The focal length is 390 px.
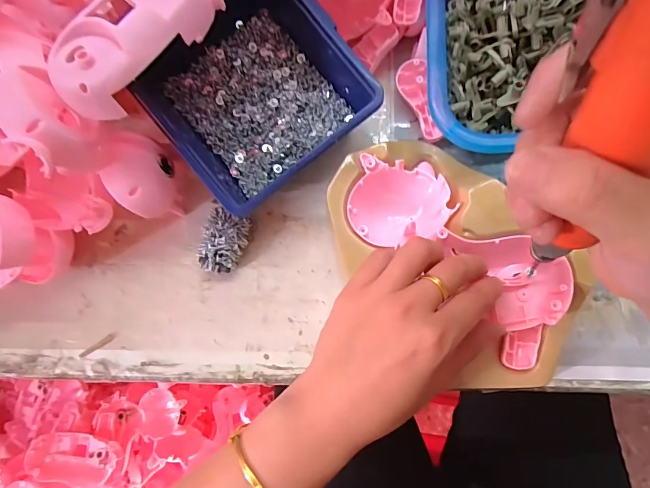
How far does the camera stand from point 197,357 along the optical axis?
32.1 centimetres

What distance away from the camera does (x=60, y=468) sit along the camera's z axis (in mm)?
587

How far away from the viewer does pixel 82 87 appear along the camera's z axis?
23.0cm

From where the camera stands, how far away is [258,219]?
13.31 inches

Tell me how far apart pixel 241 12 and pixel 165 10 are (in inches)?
4.51

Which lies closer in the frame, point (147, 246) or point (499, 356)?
point (499, 356)

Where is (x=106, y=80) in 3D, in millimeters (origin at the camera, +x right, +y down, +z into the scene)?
(-122, -91, 233)

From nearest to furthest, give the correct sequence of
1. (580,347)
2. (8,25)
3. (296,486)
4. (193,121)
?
(296,486)
(8,25)
(580,347)
(193,121)

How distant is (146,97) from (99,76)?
2.23 inches

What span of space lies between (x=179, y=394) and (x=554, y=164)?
0.709m

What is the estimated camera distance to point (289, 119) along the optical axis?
338 mm

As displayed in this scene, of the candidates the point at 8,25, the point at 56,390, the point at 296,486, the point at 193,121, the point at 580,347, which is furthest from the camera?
the point at 56,390

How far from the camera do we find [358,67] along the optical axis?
29.1 centimetres

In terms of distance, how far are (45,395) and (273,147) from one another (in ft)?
2.198

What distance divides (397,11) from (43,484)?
74.2 centimetres

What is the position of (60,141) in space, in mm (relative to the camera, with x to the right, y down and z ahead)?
(-158, -61, 250)

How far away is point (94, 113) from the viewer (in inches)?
9.57

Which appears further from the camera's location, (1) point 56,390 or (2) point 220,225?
(1) point 56,390

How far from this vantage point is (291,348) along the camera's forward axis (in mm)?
317

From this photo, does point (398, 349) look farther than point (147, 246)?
No

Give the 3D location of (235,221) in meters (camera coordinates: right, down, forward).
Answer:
(-0.069, -0.017, 0.315)

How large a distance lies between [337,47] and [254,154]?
0.104 m

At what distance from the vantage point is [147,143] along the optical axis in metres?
0.302
